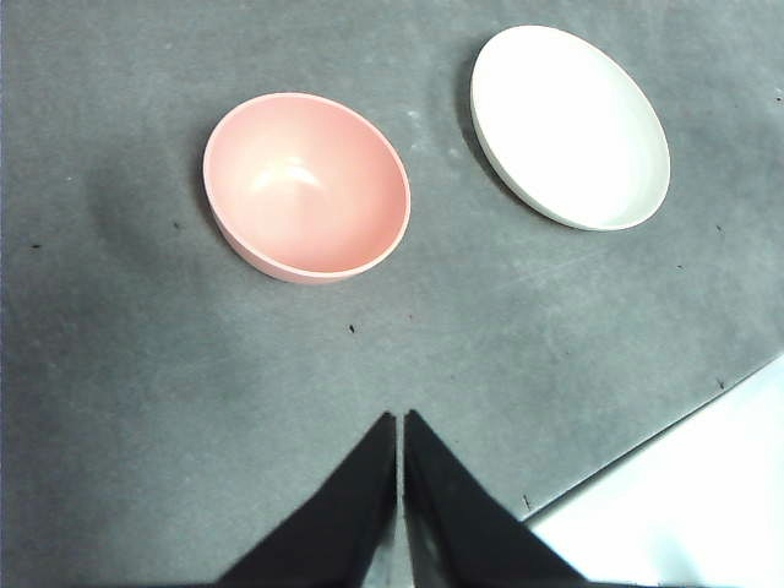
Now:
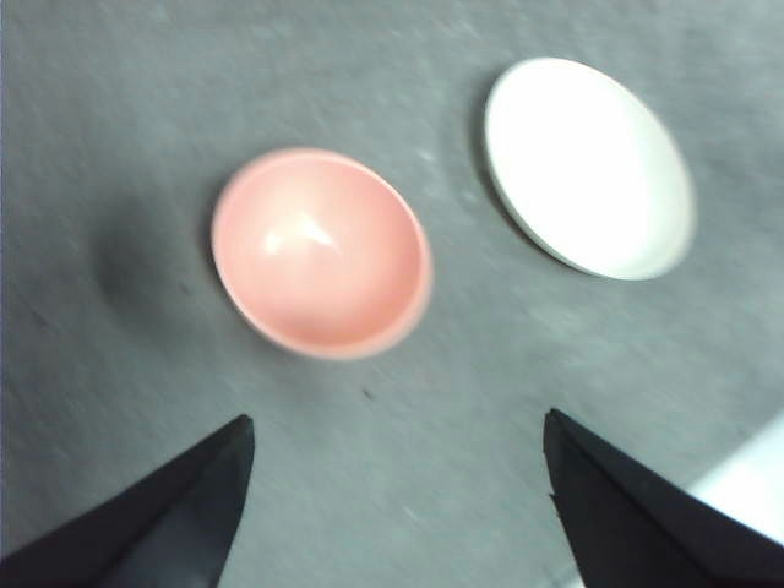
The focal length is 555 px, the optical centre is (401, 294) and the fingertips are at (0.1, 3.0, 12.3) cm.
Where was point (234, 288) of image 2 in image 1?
[224, 215]
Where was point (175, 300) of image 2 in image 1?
[167, 234]
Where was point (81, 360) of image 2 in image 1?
[75, 285]
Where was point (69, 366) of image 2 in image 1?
[64, 290]
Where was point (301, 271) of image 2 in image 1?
[289, 207]
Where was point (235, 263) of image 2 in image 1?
[224, 193]
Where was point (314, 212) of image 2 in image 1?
[301, 152]
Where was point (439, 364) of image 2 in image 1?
[421, 304]
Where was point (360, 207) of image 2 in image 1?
[346, 149]
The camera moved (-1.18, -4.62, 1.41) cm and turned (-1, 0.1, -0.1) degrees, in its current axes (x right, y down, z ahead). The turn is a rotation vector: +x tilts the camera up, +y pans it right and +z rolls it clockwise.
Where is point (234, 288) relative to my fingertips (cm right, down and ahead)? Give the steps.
Match in image 1: (224, 215)
Lens distortion: small
Without the rotation = (224, 215) rotated by (1, -0.1, 0.1) degrees = (223, 205)
Shift in y = 205 − 288 = -83 px
Pixels from centre = 205 − 294 = -89 px
Depth = (focal length × move down − pixels from centre × move ahead) ÷ shift = (555 × (-4.62) − (-89) × 1.41) ÷ (-83) = (-2564.1 − (-125.49)) ÷ (-83) = -2438.61 ÷ (-83) = 29.4 cm
Right of the camera = (x − centre x) × depth ÷ focal length = (234 − 401) × 29.4 ÷ 555 = -8.8 cm
Down from the camera = (y − centre y) × depth ÷ focal length = (288 − 294) × 29.4 ÷ 555 = -0.3 cm
Offset = (right, down, depth) − fingertips = (-8.8, -0.3, 29.4) − (0.1, 3.0, 12.3) = (-8.9, -3.3, 17.1) cm
Between the fingers? no
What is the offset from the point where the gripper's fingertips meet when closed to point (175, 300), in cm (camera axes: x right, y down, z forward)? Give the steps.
Match in image 1: (167, 234)
Lens distortion: small
Without the rotation = (167, 234) rotated by (1, -0.1, 0.1) degrees = (165, 224)
Shift in y = 224 − 300 = -76 px
Pixels from centre = 224 − 294 = -70 px
Depth = (focal length × move down − pixels from centre × move ahead) ÷ shift = (555 × (-4.62) − (-70) × 1.41) ÷ (-76) = (-2564.1 − (-98.7)) ÷ (-76) = -2465.4 ÷ (-76) = 32.4 cm
Right of the camera = (x − centre x) × depth ÷ focal length = (175 − 401) × 32.4 ÷ 555 = -13.2 cm
Down from the camera = (y − centre y) × depth ÷ focal length = (300 − 294) × 32.4 ÷ 555 = 0.4 cm
Offset = (right, down, depth) − fingertips = (-13.2, 0.4, 32.4) − (0.1, 3.0, 12.3) = (-13.3, -2.6, 20.1) cm
Between the fingers? no
